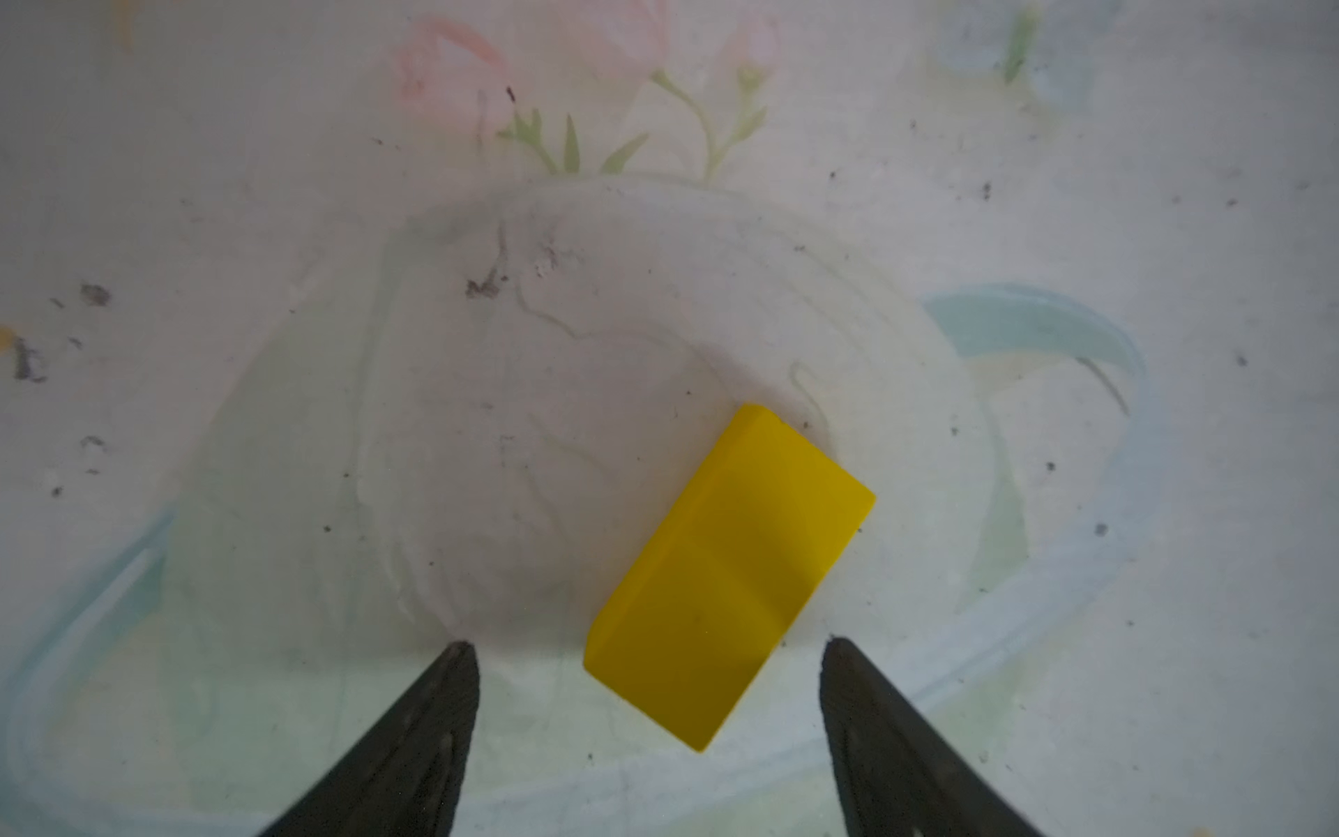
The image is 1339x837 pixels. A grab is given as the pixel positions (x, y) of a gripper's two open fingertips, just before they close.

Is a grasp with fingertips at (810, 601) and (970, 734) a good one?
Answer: No

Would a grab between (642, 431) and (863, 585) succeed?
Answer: Yes

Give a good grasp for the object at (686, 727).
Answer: [[623, 487], [813, 631]]

